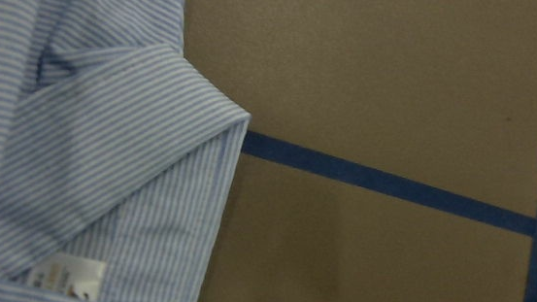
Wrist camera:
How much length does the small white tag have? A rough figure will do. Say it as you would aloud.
two centimetres
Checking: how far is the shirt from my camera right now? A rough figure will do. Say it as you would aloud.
fifteen centimetres
